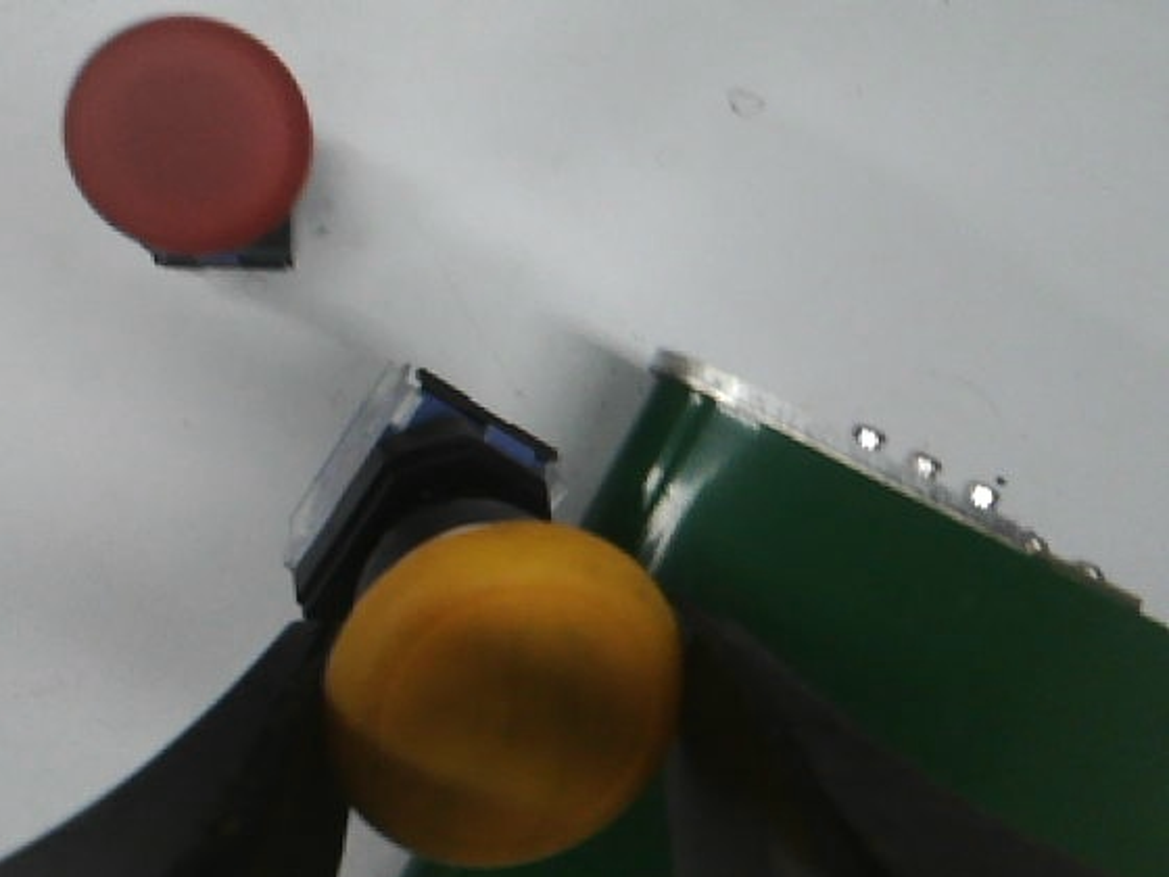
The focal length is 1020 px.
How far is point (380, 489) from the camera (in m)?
0.142
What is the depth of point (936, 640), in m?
0.204
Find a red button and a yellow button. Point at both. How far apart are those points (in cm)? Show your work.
Red button: at (188, 120), depth ≈ 16.4 cm
Yellow button: at (504, 679), depth ≈ 10.5 cm
Difference in the image plane ≈ 9.1 cm
Depth difference = 16.4 - 10.5 = 5.9 cm
Total distance = √(difference in the image plane² + depth difference²) = √(9.1² + 5.9²) = 10.8 cm
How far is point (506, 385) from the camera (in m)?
0.254
